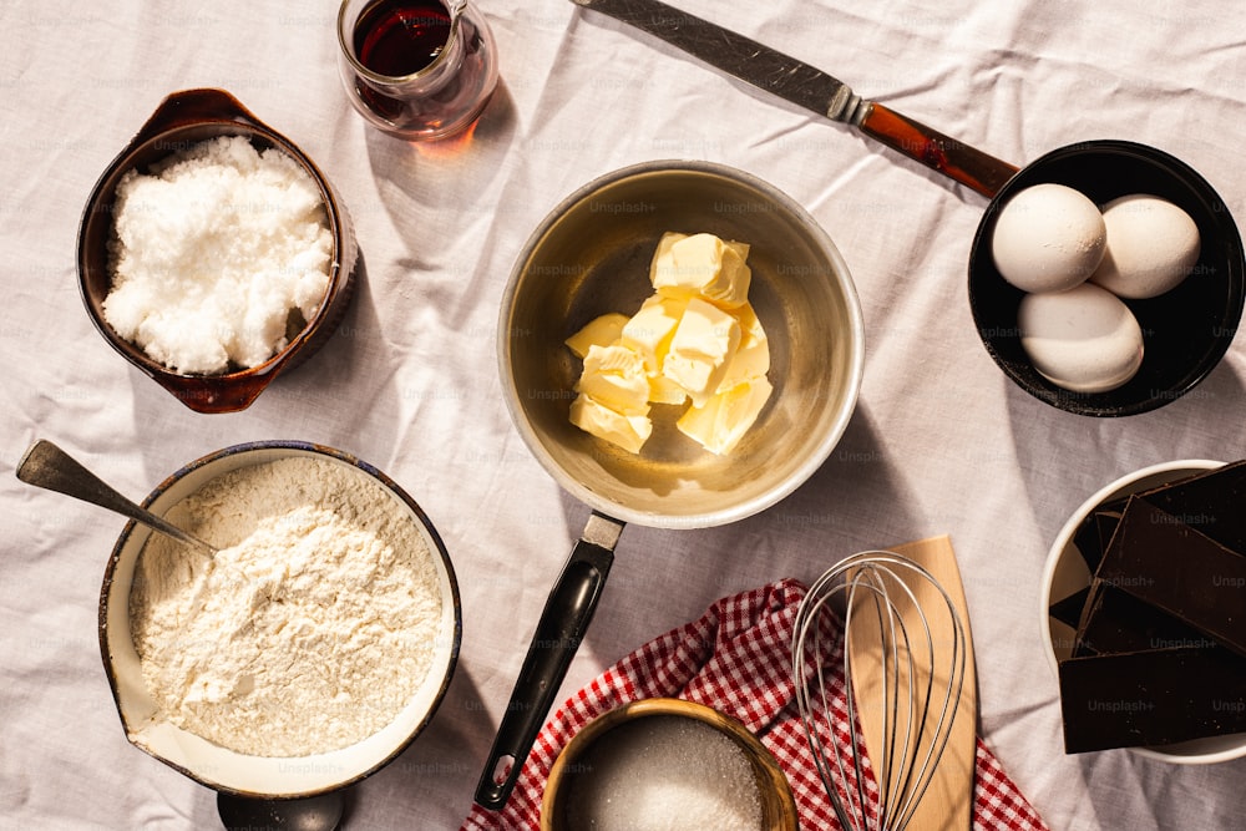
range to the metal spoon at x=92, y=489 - 49.9 centimeters.
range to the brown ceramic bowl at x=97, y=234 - 51.7 centimeters.
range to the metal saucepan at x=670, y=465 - 53.8 centimeters.
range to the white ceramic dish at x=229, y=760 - 51.4 centimeters.
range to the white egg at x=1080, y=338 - 49.4 centimeters.
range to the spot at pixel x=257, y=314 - 51.0 centimeters.
